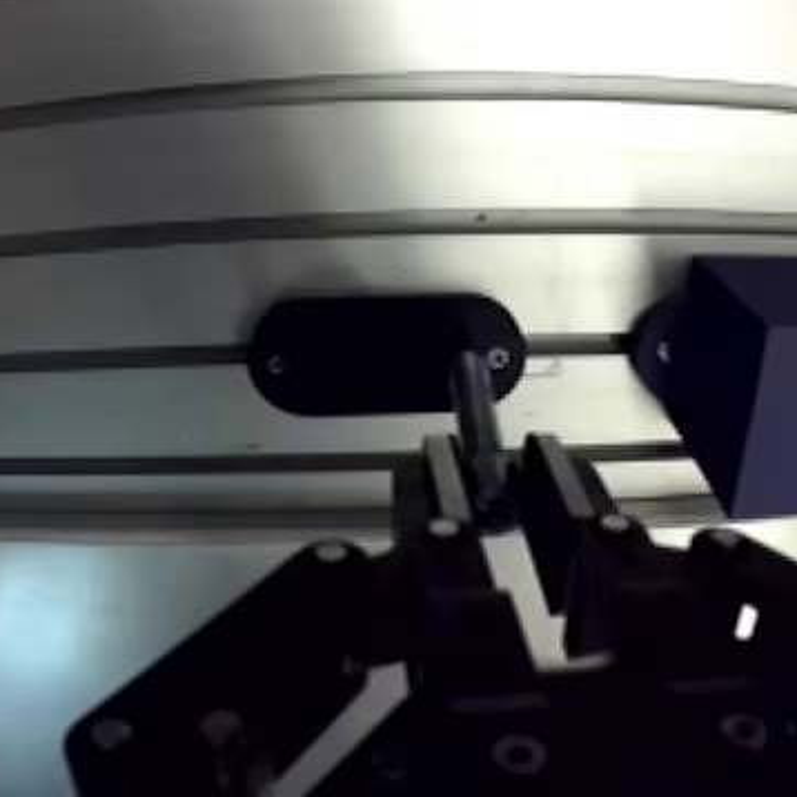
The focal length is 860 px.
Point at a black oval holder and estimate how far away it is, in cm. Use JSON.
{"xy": [352, 357], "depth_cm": 30.6}
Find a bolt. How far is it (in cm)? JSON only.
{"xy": [110, 731], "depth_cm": 9.2}
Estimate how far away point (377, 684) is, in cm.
39.9
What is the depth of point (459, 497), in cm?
15.1
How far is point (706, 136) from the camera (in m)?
0.28
